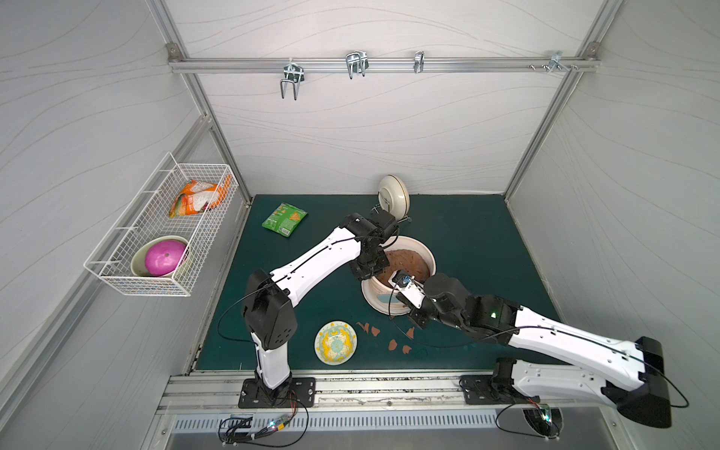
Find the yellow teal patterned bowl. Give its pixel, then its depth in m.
(335, 342), 0.827 m
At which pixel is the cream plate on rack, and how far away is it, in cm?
(393, 195), 101.1 cm
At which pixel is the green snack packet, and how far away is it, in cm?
(285, 218), 112.0 cm
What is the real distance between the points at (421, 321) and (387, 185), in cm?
53.7
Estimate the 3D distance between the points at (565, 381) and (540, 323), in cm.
17.4
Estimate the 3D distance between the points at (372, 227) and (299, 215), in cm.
62.5
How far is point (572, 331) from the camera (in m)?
0.468
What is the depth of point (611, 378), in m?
0.441
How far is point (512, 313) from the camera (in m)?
0.504
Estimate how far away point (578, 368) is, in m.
0.540
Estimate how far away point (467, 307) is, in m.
0.529
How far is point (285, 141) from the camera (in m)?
1.056
